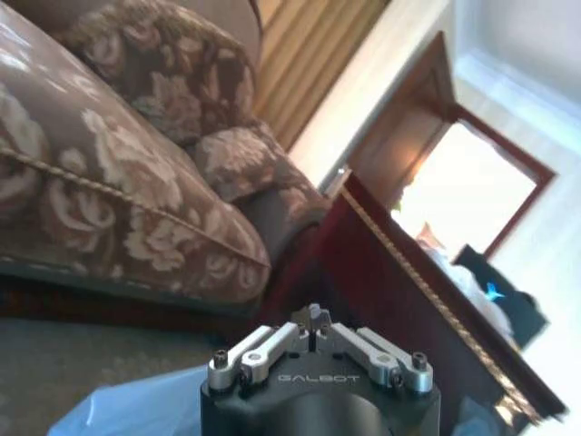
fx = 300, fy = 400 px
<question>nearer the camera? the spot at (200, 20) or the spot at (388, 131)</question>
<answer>the spot at (200, 20)</answer>
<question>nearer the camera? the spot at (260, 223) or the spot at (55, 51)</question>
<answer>the spot at (55, 51)</answer>
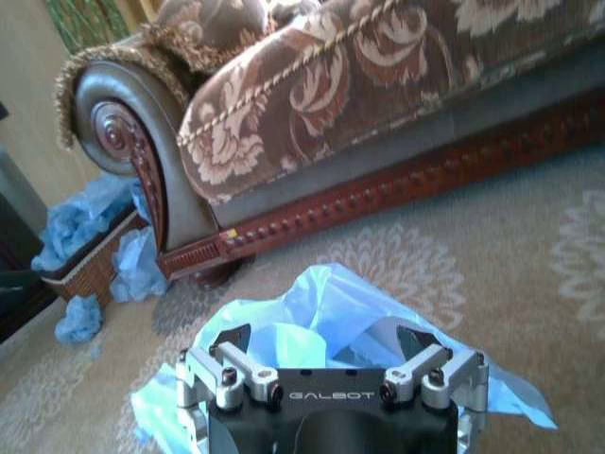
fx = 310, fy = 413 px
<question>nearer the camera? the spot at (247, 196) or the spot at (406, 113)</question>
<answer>the spot at (406, 113)</answer>
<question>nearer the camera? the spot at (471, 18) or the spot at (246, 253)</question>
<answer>the spot at (471, 18)</answer>
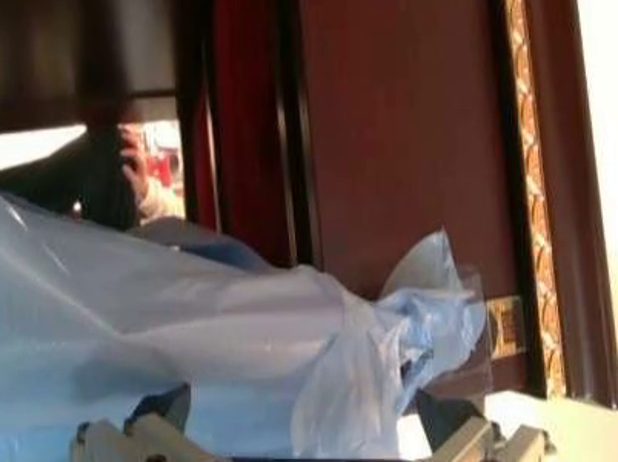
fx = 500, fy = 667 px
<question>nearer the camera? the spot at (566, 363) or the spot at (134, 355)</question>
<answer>the spot at (134, 355)</answer>
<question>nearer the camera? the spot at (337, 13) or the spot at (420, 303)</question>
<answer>the spot at (420, 303)</answer>
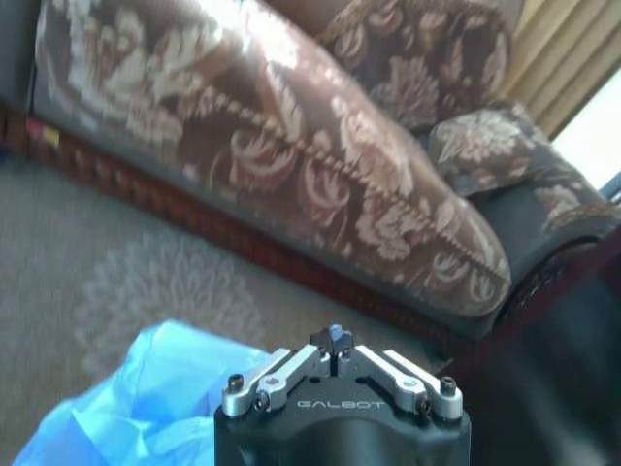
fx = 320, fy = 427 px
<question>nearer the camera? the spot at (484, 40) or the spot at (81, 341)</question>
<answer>the spot at (81, 341)</answer>
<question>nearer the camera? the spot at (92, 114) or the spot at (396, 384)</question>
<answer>the spot at (396, 384)</answer>
